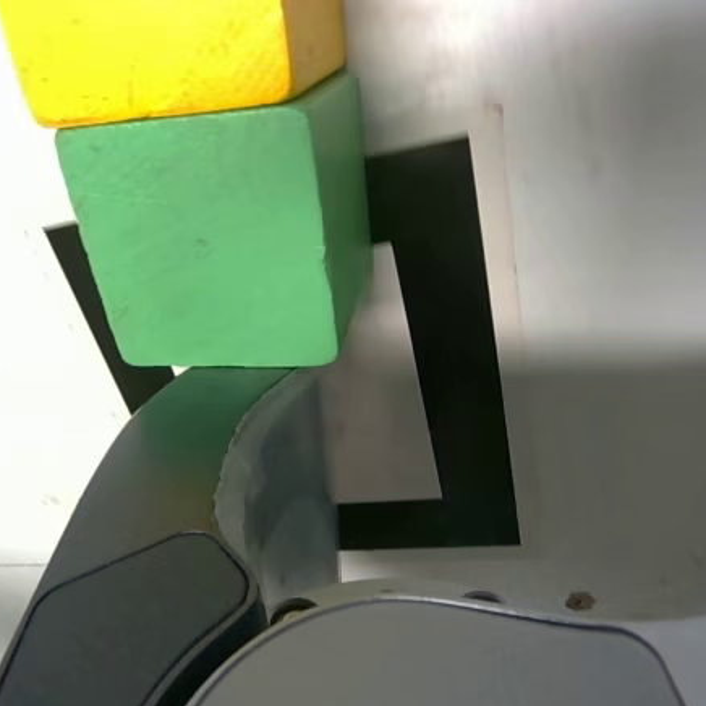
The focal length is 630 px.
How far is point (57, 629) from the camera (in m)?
0.067
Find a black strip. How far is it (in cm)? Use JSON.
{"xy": [136, 381], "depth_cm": 16.7}
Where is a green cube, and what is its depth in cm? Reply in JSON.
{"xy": [222, 222], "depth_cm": 9.4}
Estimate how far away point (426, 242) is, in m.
0.130
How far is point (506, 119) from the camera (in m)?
0.115
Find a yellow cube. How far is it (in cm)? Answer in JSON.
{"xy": [97, 60], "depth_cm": 8.7}
